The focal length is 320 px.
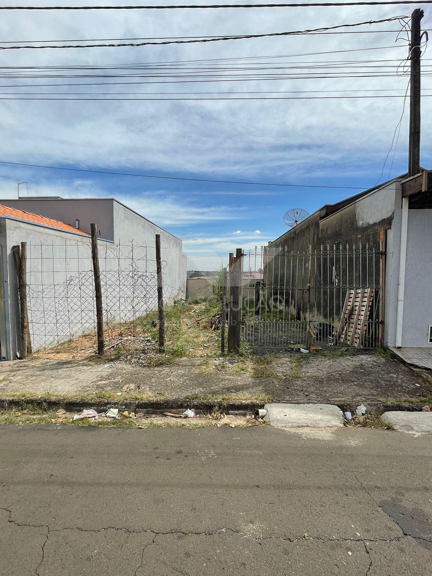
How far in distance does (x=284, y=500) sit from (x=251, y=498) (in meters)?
0.25

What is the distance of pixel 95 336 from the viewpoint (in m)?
8.52

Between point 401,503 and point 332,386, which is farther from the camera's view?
point 332,386

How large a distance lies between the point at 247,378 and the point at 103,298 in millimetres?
6356

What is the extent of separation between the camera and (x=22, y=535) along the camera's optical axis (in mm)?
2135

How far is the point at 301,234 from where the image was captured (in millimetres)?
13656

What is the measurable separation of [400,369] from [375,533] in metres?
4.07

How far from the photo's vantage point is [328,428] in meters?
3.79

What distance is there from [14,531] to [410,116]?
8.58 m

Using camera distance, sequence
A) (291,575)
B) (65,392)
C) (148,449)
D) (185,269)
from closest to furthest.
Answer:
(291,575), (148,449), (65,392), (185,269)

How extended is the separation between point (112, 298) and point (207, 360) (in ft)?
17.0

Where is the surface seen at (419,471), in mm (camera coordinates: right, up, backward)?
(1862, -1674, -2879)

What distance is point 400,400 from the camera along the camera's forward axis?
14.6ft

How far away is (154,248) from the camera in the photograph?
612 inches

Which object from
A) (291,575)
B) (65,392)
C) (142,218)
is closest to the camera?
(291,575)

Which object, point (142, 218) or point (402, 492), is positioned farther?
point (142, 218)

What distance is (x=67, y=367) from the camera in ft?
19.1

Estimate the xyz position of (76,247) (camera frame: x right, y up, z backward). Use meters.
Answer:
(-3.80, 1.10, -8.61)

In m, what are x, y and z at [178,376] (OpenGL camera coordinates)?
(-0.65, -1.51, -5.37)

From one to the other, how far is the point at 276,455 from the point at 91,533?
1774 millimetres

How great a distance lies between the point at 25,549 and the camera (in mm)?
2018

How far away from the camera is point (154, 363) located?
5.95 metres
